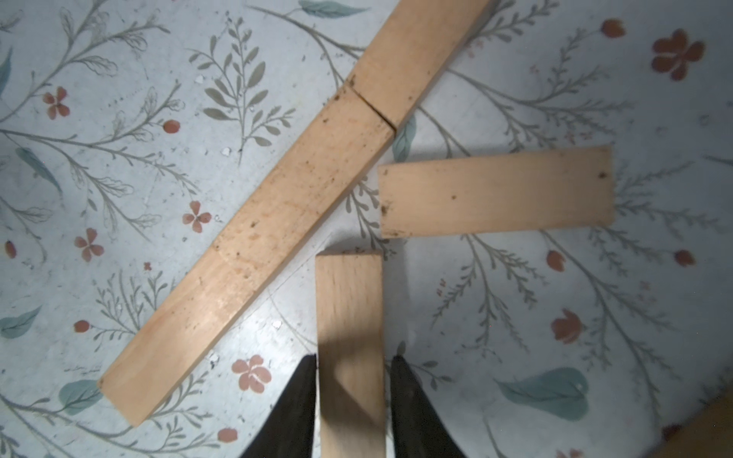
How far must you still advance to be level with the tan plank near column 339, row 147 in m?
0.031 m

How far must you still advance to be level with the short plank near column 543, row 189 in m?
0.019 m

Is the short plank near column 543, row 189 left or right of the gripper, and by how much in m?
0.062 m to the right

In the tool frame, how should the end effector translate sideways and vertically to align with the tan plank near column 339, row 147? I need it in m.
0.006 m to the left and 0.070 m up

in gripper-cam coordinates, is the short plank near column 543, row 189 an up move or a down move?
up

